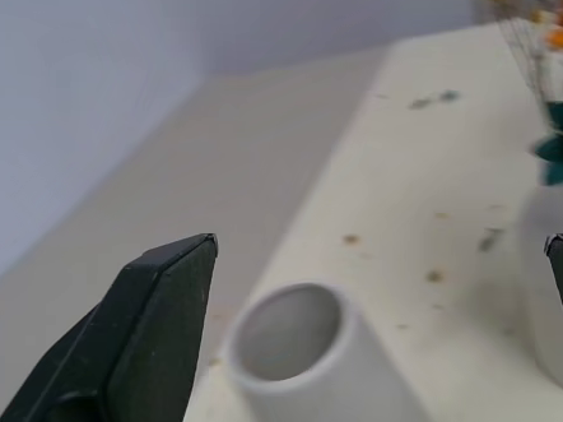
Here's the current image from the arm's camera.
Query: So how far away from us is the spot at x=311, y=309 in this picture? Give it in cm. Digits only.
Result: 21.4
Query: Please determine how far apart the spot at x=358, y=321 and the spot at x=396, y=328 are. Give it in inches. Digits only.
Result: 6.5
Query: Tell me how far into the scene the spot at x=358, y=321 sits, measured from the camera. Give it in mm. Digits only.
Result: 191
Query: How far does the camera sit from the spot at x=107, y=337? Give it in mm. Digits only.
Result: 68
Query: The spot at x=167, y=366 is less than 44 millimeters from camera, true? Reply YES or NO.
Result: NO.
